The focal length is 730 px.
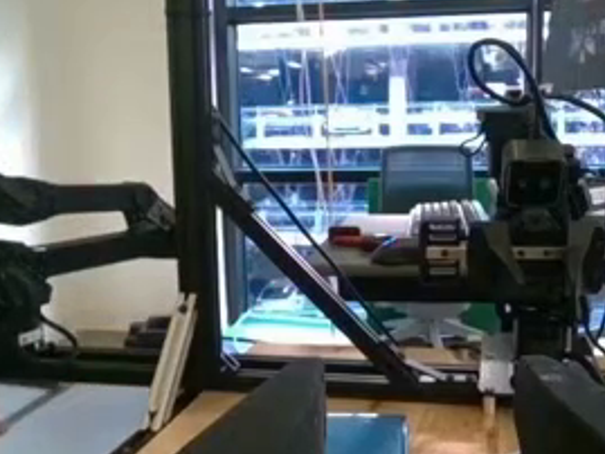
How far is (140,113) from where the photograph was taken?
3.086 m

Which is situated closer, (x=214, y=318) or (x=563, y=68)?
(x=214, y=318)

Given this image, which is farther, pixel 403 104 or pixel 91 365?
pixel 403 104

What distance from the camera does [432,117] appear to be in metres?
3.472

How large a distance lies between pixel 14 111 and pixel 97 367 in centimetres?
234.7

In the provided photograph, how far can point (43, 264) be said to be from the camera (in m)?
0.909

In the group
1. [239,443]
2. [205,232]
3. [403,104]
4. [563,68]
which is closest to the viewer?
[239,443]

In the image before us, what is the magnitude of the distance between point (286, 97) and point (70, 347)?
2850mm

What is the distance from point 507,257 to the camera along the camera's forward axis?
0.573 meters

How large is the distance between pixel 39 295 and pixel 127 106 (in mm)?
2291

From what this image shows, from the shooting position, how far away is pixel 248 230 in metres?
0.766

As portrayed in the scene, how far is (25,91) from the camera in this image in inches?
116.29

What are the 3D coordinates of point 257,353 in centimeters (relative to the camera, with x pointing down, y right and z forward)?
(14.6, -5.0, 84.0)

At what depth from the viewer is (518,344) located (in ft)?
2.352

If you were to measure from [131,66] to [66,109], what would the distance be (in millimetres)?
313

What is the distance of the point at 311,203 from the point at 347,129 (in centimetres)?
40.7

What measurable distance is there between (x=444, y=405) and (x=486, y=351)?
0.074 m

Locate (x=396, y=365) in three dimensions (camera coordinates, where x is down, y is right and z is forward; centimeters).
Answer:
(14.4, 9.9, 74.9)

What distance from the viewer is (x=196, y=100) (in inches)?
29.47

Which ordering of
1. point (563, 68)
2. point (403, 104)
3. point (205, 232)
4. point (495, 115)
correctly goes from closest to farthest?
point (495, 115) → point (205, 232) → point (563, 68) → point (403, 104)

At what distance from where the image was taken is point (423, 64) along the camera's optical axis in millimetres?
3451

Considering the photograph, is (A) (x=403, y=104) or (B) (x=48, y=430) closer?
(B) (x=48, y=430)

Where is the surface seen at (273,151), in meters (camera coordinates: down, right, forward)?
(-0.372, -0.137, 3.684)
